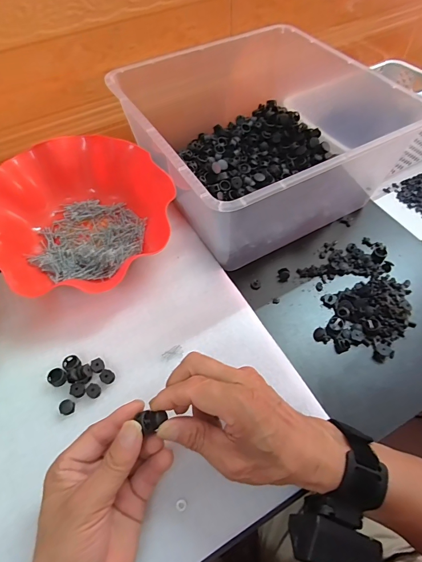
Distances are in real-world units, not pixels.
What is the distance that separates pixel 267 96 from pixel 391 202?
311 millimetres

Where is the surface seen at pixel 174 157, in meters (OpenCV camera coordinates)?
(-0.037, -0.125, 0.348)

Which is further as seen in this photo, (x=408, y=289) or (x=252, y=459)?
(x=408, y=289)

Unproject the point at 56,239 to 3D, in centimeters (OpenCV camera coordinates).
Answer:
(-20.0, -5.4, 44.6)

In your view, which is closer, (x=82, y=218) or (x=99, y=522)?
(x=99, y=522)

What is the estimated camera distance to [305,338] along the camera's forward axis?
38.2 centimetres

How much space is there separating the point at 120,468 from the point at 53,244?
300mm

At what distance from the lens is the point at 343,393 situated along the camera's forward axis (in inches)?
13.65

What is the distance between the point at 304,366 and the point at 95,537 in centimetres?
23.5

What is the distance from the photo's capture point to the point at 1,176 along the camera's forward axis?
43.1cm

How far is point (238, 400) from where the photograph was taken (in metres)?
0.23

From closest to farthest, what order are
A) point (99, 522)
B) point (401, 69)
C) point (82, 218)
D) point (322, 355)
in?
point (99, 522)
point (322, 355)
point (82, 218)
point (401, 69)

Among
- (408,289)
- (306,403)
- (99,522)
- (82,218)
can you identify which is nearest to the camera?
(99,522)

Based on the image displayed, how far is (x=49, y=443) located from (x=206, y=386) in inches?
7.33

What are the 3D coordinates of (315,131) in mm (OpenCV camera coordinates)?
(162, -233, 534)

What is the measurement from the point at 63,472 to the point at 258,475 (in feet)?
0.47

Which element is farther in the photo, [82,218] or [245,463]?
[82,218]

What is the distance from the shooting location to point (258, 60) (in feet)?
1.82

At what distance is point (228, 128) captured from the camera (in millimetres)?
577

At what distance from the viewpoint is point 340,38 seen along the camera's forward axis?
2.433 ft

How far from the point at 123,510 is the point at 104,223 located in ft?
1.09

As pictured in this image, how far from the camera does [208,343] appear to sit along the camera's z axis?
36.8 cm

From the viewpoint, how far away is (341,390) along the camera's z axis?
0.35 meters
